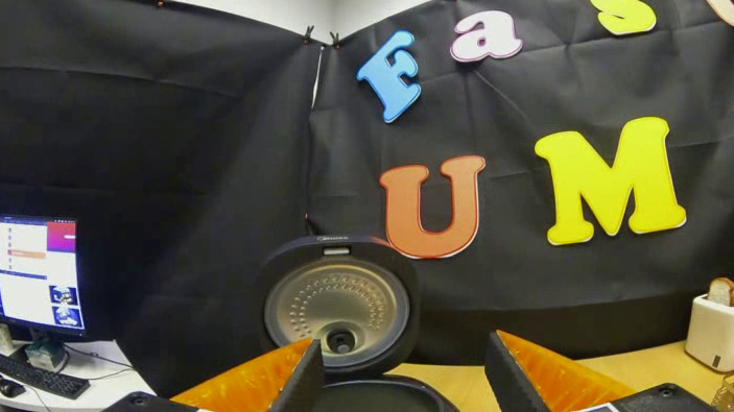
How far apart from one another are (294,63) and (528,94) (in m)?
0.818

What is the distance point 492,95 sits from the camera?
0.758 meters

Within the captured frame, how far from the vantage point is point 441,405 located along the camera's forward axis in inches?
12.38

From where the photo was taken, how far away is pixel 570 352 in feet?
1.924

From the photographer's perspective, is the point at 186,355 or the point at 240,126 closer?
the point at 186,355

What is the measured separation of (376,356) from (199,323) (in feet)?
2.106

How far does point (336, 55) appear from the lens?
3.698ft

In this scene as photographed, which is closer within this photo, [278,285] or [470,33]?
[278,285]

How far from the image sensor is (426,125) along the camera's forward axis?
2.872 ft

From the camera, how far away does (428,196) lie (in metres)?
0.841

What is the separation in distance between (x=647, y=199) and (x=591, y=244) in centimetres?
16.8

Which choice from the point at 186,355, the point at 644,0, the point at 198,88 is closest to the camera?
the point at 644,0

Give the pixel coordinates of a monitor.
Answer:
(18, 271)

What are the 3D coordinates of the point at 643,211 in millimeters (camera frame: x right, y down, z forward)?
(561, 16, 505)

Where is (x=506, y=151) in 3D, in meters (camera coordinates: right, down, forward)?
(0.330, -0.147, 0.725)

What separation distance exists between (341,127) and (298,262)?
0.760m

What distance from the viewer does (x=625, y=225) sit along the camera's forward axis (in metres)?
0.530

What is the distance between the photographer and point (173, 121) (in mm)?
824
